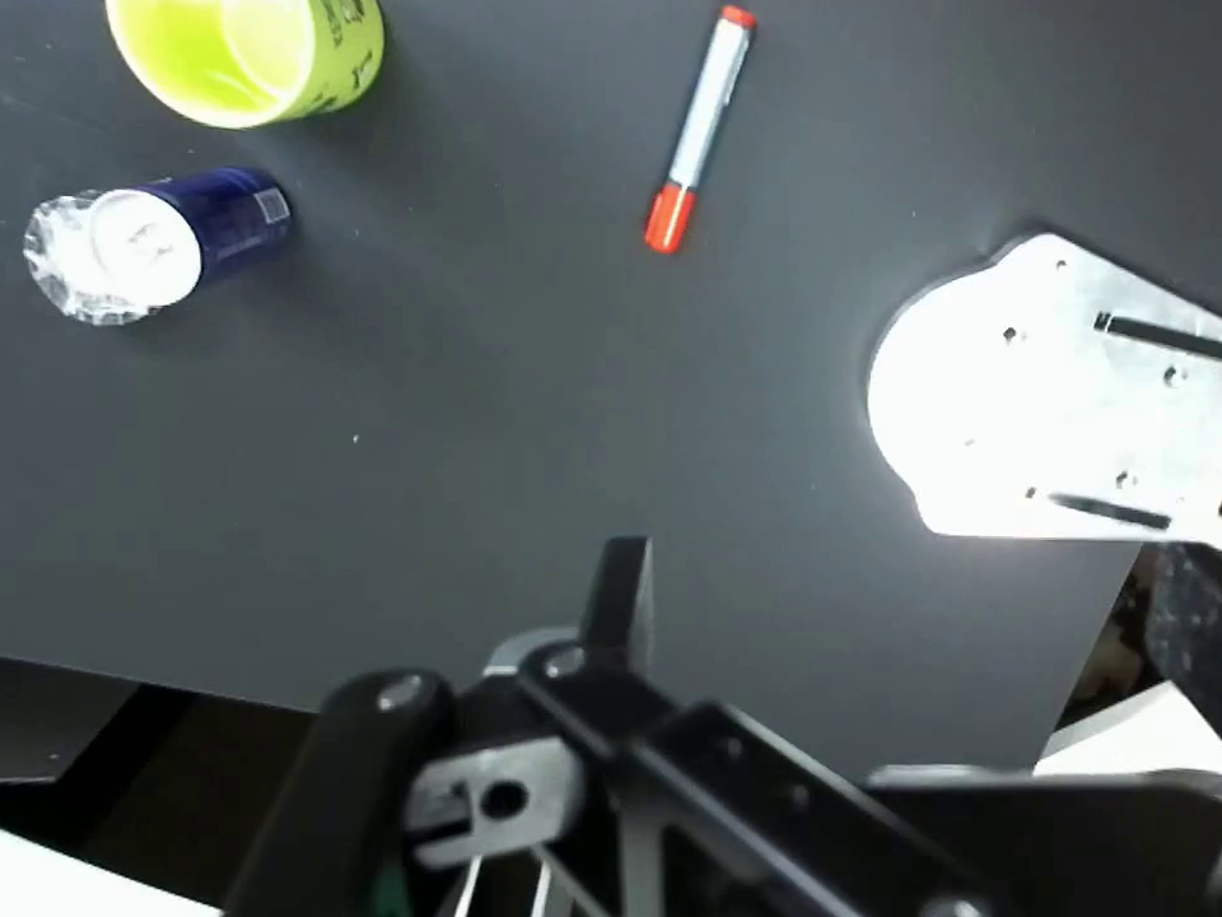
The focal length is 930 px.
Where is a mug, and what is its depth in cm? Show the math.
Location: (349, 52)
Opposite edges: (126, 64), (381, 64)
Apparent size = 381 − 126 = 255 px
Physical size ≈ 11.4 cm
Depth = focal length × physical size / apparent size = 930 × 11.4 / 255 = 41.6 cm
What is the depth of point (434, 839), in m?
0.111
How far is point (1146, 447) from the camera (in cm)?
56.4
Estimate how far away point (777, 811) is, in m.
0.083
